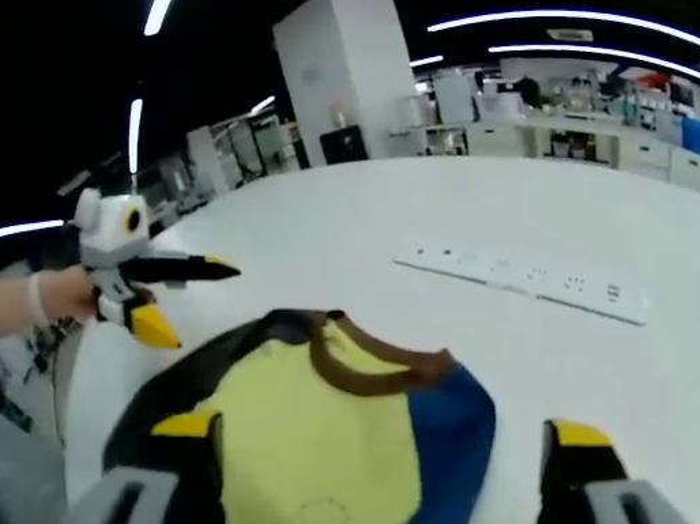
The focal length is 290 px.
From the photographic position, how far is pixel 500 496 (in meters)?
0.099

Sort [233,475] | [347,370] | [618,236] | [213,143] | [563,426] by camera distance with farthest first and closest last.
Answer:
[213,143] → [618,236] → [347,370] → [233,475] → [563,426]

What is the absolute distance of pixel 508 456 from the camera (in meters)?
0.118

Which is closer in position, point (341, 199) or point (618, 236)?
point (618, 236)

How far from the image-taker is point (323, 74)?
2549 millimetres

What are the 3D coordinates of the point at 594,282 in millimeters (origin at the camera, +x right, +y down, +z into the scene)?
(235, 14, 201)

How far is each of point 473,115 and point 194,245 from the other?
215.2 cm

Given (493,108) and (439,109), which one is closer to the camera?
(493,108)

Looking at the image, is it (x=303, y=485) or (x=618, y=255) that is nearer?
(x=303, y=485)

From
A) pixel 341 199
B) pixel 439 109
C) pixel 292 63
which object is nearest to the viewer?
pixel 341 199

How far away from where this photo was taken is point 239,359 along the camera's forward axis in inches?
10.20

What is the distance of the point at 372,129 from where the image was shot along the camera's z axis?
8.604 feet

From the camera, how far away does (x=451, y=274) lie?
290mm

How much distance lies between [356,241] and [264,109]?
18.903 feet

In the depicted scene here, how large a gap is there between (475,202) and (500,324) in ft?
0.935

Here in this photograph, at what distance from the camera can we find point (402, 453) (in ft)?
0.454

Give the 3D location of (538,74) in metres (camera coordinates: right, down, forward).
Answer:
(3.557, -3.886, 3.818)

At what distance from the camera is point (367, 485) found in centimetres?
12.6

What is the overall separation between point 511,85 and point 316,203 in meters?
5.492

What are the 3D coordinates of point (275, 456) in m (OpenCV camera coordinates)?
(-0.053, 0.128, 0.154)

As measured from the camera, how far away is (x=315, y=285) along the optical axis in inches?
13.98

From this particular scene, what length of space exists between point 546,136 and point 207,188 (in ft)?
20.104

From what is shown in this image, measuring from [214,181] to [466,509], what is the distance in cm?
618.1
